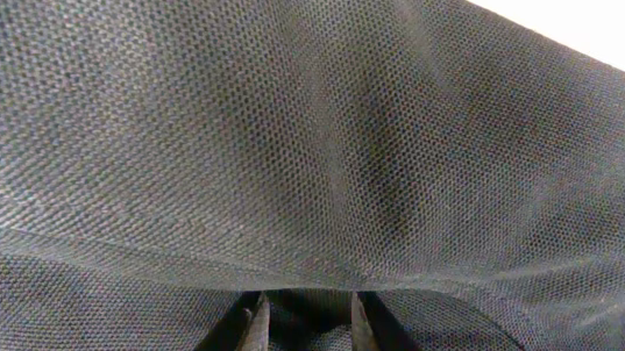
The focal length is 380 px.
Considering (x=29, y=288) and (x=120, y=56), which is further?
(x=29, y=288)

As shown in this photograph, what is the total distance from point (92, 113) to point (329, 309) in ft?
0.251

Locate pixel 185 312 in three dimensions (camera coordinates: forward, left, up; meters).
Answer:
(0.099, 0.033, -0.036)

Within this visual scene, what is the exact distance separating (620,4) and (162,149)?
0.403 ft

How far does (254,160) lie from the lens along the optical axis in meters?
0.078

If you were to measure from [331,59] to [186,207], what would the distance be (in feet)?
0.145

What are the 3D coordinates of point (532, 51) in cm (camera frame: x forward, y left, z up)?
(9.7, -5.7, 3.2)

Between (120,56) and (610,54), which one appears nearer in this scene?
(120,56)

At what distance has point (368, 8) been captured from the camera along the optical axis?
83 mm

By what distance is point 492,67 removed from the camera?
3.70 inches

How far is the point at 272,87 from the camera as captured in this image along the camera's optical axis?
7.8 cm

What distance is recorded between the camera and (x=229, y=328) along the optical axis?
0.227 feet

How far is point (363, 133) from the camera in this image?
0.279 feet

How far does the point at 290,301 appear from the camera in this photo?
10.3 centimetres

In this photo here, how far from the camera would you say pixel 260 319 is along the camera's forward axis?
8.3 centimetres

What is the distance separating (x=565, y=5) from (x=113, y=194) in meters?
0.117

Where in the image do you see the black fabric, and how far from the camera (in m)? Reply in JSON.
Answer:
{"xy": [286, 109], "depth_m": 0.079}
